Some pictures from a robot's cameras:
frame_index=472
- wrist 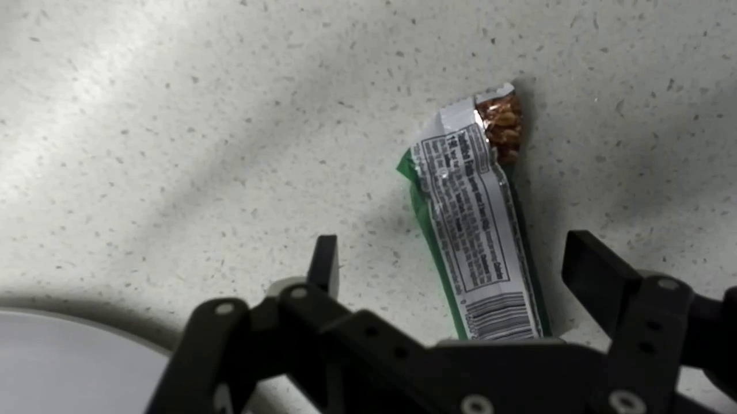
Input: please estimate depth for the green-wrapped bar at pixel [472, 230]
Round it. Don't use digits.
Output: Seventeen centimetres.
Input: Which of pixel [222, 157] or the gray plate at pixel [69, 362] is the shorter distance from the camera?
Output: Pixel [222, 157].
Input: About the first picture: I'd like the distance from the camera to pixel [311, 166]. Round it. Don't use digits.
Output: Eighteen centimetres.
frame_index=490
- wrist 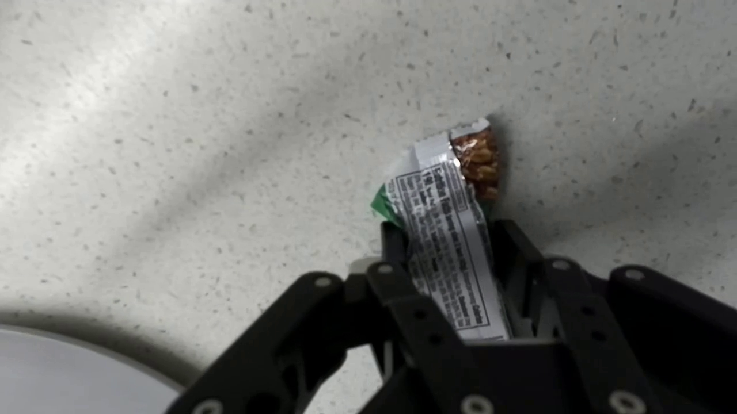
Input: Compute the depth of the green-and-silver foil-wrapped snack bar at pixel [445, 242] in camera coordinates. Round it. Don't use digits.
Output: Sixteen centimetres.
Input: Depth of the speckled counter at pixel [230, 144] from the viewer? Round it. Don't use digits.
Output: Seventeen centimetres.
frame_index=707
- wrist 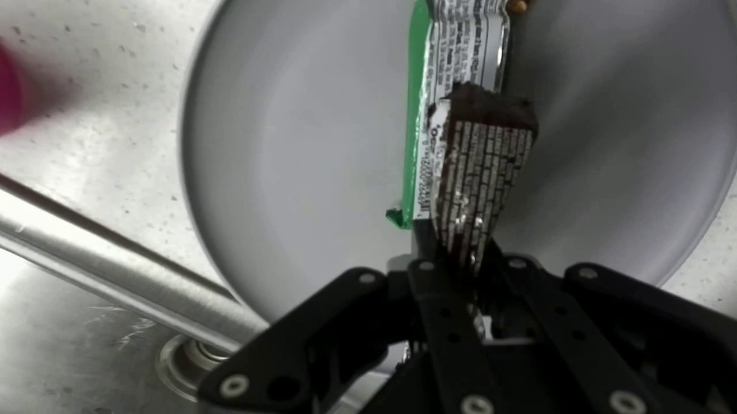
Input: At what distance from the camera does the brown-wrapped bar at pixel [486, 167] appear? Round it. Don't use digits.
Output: Thirteen centimetres.
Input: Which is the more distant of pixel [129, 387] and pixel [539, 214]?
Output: Pixel [129, 387].
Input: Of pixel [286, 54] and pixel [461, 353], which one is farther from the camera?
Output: Pixel [286, 54].
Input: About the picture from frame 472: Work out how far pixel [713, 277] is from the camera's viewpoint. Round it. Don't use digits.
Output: Twenty centimetres.
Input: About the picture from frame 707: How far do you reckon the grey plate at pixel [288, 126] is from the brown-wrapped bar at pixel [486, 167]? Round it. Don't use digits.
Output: Eleven centimetres.
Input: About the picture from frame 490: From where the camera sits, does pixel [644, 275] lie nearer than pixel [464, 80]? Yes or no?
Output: Yes.
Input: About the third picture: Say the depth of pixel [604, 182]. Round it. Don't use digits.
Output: Twenty-two centimetres.
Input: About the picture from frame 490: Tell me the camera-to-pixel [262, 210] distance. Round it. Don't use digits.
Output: Eighteen centimetres.
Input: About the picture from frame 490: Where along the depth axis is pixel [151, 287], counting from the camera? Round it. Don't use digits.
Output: Nineteen centimetres.
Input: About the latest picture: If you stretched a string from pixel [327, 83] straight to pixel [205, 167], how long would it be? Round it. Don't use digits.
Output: Seven centimetres.
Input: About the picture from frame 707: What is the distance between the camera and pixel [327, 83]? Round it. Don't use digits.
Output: Nineteen centimetres.
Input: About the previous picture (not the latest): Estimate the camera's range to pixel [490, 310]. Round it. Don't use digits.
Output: Sixteen centimetres.
